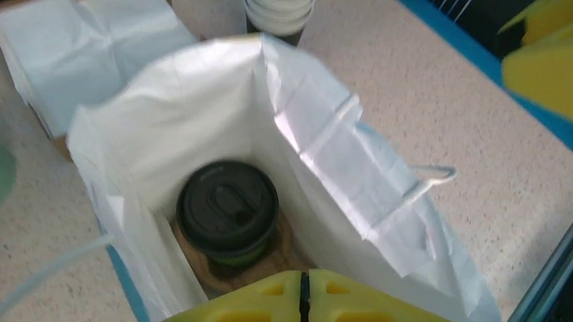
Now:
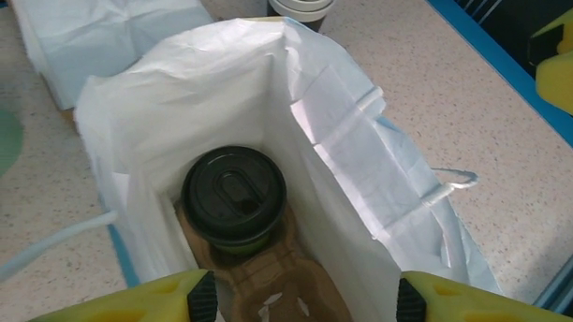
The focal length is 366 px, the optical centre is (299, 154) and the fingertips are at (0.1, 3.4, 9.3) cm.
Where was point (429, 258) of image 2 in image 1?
[415, 253]
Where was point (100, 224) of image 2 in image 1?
[99, 247]
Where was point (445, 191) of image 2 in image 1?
[424, 188]
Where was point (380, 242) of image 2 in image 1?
[370, 242]
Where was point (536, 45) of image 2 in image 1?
[502, 40]
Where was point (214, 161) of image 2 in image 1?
[206, 177]
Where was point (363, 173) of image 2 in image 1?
[348, 177]
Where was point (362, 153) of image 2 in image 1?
[345, 157]
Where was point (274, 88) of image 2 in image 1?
[257, 102]
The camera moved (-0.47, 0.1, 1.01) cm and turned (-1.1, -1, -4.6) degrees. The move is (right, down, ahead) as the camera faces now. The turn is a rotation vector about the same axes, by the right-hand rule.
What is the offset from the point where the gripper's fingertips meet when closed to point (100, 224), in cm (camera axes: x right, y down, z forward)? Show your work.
Match in image 1: (99, 247)
Lens distortion: small
Without the rotation = (99, 247) rotated by (1.1, 1, 4.6) degrees = (102, 223)
Shift in x = 102 - 100 = 2 px, too small to triangulate
Depth by eye ≈ 16.6 cm
Right of the camera = (x - centre x) * depth / focal length = (100 - 299) * 16.6 / 366 = -9.0 cm
Down from the camera = (y - centre y) * depth / focal length = (224 - 154) * 16.6 / 366 = 3.2 cm
From the fingertips = (right, down, depth) - fingertips = (-9.0, 3.2, 16.6) - (0.1, 3.4, 9.3) = (-9.1, -0.2, 7.3) cm
Between the fingers? no
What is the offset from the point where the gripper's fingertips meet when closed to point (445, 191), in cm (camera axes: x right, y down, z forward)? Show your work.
Match in image 1: (424, 188)
Lens distortion: small
Without the rotation = (424, 188) rotated by (1.1, 1, 4.6) degrees = (428, 191)
Shift in x = 428 - 445 = -17 px
Pixels from centre = 428 - 299 = 129 px
Depth = (focal length * move right - pixels from centre * move ahead) / shift = (366 * (-0.47) - 129 * 1.01) / (-17) = (-172.02 - 130.29) / (-17) = -302.31 / (-17) = 17.8 cm
Right of the camera = (x - centre x) * depth / focal length = (445 - 299) * 17.8 / 366 = 7.1 cm
Down from the camera = (y - centre y) * depth / focal length = (191 - 154) * 17.8 / 366 = 1.8 cm
From the fingertips = (right, down, depth) - fingertips = (7.1, 1.8, 17.8) - (0.1, 3.4, 9.3) = (7.0, -1.6, 8.5) cm
Between the fingers? no
